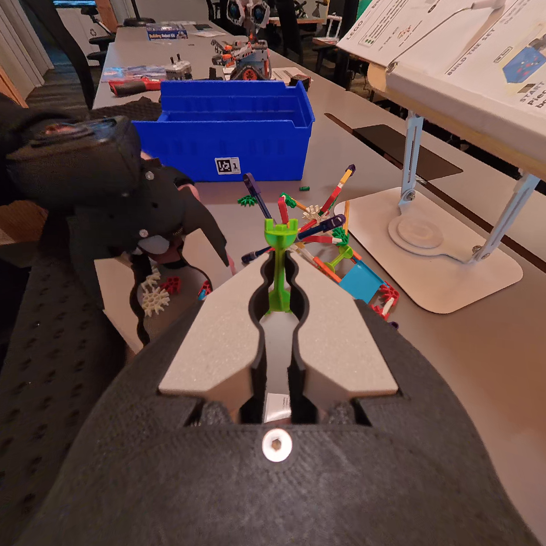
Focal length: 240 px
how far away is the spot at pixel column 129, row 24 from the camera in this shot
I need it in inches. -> 78.7 in.
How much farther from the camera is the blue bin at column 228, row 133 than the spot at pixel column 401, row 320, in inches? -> 4.5 in.
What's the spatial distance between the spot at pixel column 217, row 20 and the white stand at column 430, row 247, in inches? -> 244.8 in.
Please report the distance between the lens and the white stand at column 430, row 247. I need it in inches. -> 12.8 in.
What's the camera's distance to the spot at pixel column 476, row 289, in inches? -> 11.3 in.
